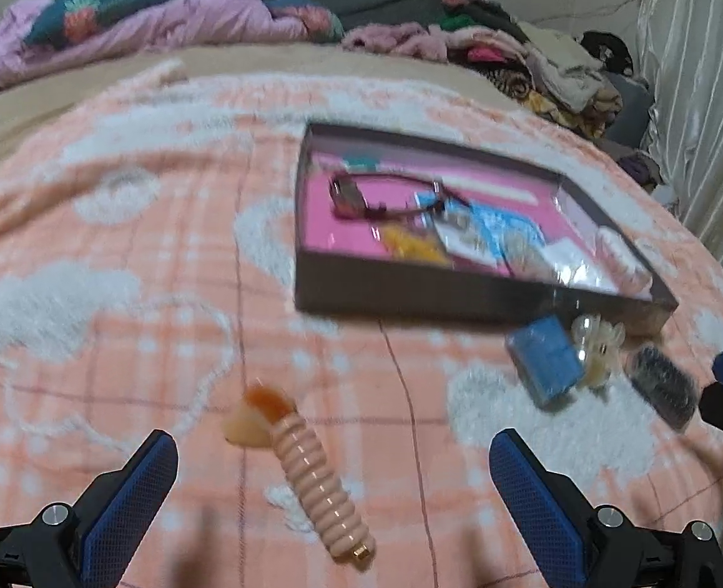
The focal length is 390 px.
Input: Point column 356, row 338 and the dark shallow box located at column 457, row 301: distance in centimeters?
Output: 6.0
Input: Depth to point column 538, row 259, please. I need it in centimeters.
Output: 25.7
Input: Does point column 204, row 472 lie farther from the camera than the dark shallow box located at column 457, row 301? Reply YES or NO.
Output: NO
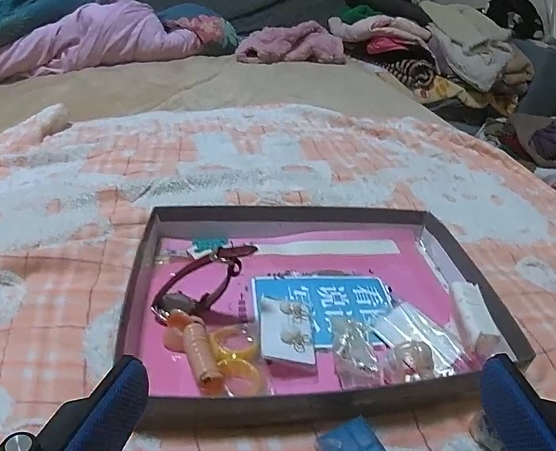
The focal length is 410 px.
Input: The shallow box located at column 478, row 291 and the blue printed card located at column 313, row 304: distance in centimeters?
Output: 14.6
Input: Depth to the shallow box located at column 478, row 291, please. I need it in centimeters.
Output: 31.9
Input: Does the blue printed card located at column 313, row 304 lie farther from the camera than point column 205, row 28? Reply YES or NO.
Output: NO
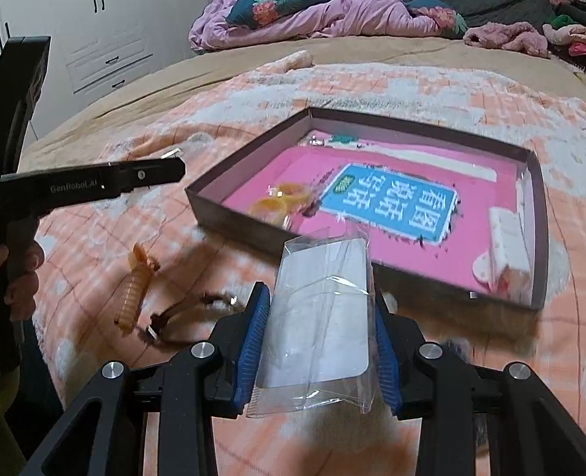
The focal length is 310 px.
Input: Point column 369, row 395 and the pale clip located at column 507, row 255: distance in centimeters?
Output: 14.4
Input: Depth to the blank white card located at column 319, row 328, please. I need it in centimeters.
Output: 9.5
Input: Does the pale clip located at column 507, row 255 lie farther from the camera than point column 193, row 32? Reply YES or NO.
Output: NO
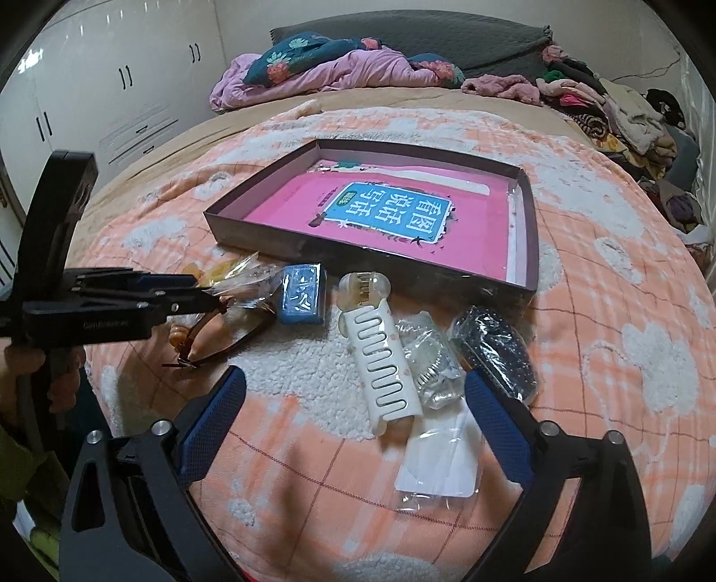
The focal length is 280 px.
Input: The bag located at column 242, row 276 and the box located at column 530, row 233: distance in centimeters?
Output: 23.7
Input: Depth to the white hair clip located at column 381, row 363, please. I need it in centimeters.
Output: 14.1
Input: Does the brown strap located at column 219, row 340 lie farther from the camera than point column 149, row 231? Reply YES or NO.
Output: NO
